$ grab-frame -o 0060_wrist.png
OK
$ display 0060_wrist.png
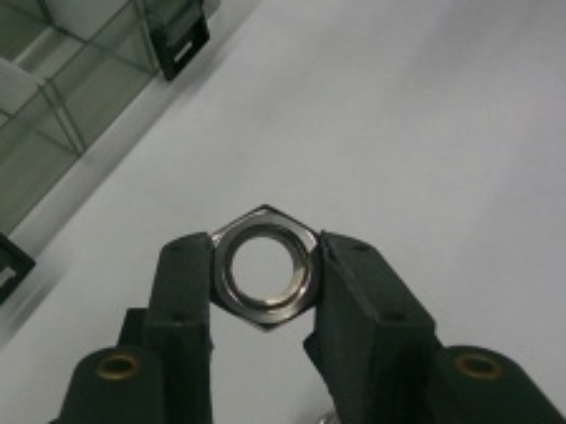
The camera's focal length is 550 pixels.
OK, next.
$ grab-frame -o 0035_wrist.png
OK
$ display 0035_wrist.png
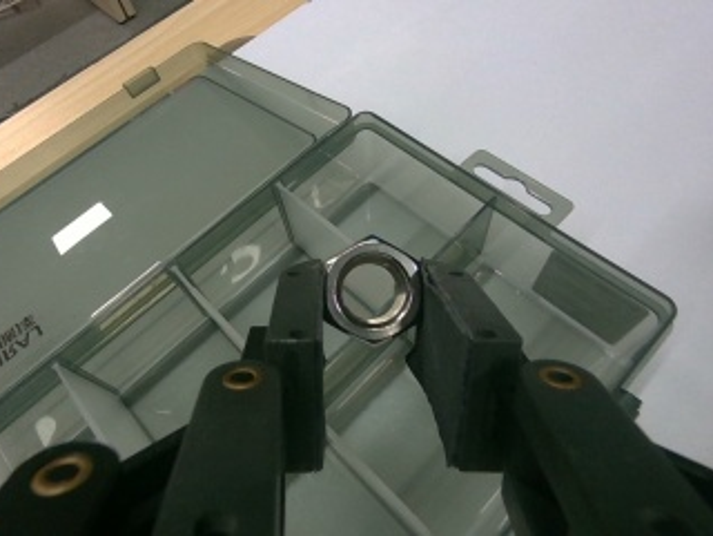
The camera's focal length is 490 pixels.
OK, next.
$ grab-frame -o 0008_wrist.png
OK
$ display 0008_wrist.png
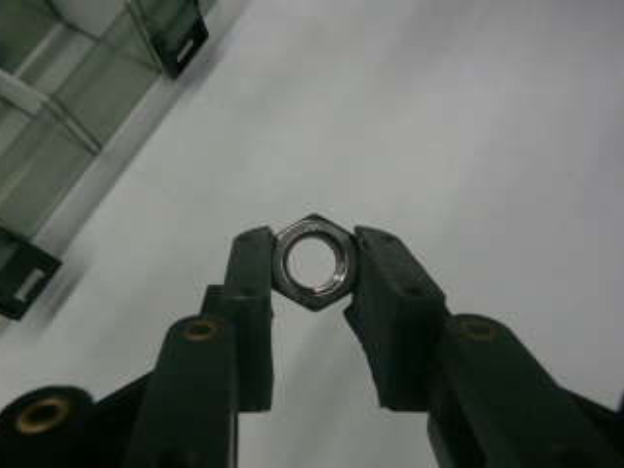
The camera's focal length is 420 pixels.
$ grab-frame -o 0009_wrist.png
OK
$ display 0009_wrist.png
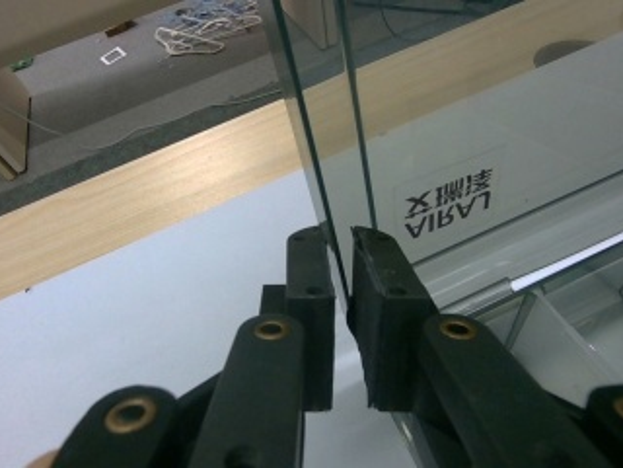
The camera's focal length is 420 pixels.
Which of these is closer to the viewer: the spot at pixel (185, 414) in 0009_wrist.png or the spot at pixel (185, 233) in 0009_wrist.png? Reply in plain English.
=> the spot at pixel (185, 414) in 0009_wrist.png
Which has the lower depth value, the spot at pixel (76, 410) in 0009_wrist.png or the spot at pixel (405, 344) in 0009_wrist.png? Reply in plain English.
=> The nearer one is the spot at pixel (405, 344) in 0009_wrist.png.
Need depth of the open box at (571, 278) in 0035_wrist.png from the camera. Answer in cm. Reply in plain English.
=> I'd estimate 17 cm.
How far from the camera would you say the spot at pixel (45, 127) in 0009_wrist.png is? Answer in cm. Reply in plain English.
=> It's 160 cm away.
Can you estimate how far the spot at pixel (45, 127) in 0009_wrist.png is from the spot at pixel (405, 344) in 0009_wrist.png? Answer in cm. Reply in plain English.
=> It's about 190 cm.
